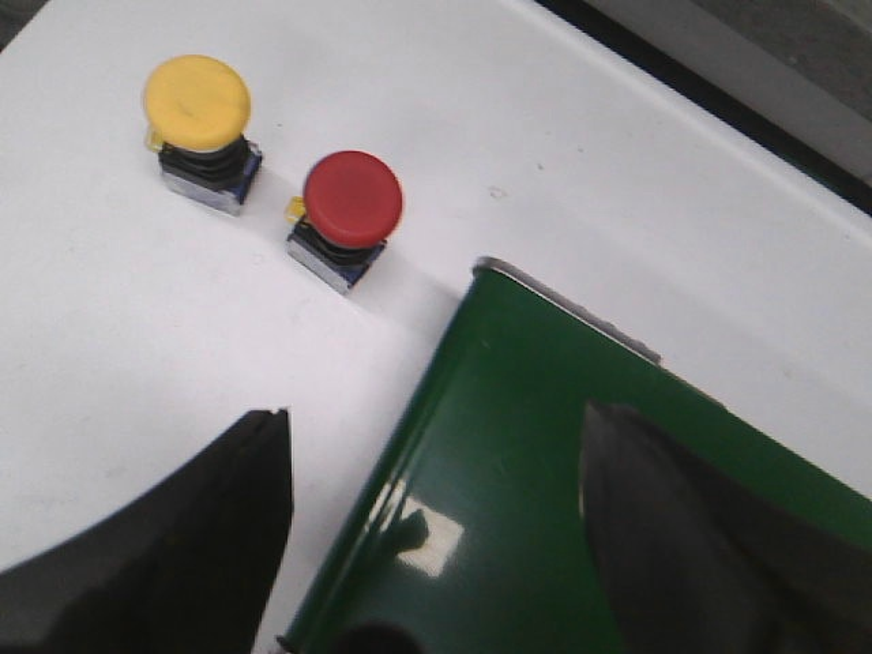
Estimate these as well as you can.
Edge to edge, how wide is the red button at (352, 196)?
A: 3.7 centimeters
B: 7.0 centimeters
A

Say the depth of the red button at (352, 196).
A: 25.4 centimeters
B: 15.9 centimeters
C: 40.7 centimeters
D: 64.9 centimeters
A

